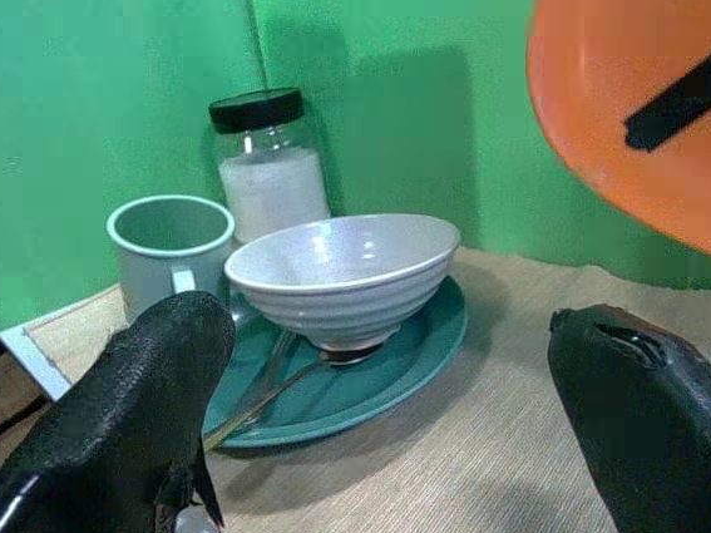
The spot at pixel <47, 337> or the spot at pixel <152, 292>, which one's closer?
The spot at pixel <152, 292>

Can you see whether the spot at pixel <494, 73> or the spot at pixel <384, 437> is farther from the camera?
The spot at pixel <494, 73>

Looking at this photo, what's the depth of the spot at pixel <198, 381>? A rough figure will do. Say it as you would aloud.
Eight centimetres

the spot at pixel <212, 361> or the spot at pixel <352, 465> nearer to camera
The spot at pixel <212, 361>

